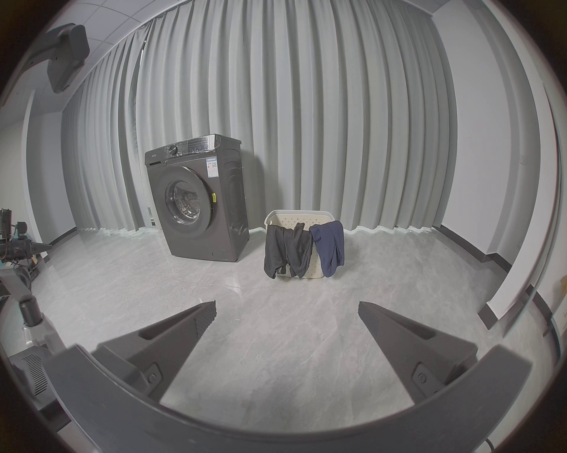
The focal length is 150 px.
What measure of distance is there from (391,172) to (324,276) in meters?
1.187

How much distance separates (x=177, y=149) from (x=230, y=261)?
0.813 m

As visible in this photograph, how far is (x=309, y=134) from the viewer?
1157mm

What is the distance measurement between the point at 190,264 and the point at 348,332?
1.111 m

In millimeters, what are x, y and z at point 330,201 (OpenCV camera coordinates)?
(435, -230, 1394)

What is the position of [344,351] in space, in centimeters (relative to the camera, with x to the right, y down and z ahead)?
(24.5, 50.9, 48.7)

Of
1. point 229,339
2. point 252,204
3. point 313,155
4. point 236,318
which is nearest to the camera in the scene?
point 229,339

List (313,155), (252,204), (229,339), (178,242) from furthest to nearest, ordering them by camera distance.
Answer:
(252,204) → (313,155) → (178,242) → (229,339)

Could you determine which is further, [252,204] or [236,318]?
[252,204]

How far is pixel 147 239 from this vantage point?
1.411 meters

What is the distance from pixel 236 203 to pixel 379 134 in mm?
1343

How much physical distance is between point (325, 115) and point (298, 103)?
24.5 cm

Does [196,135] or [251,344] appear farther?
[196,135]

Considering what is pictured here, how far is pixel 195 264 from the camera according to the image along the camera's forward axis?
1.036 meters

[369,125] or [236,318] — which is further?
[369,125]

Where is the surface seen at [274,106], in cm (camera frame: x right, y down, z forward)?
(-7.5, -102.3, 110.6)

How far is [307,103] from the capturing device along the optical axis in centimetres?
105.3

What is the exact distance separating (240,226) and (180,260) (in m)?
0.568

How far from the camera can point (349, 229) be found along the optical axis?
4.848ft

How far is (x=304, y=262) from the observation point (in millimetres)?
777

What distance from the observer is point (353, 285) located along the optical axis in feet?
2.699

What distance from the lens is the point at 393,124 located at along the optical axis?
1051 mm

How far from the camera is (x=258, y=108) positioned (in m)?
1.088
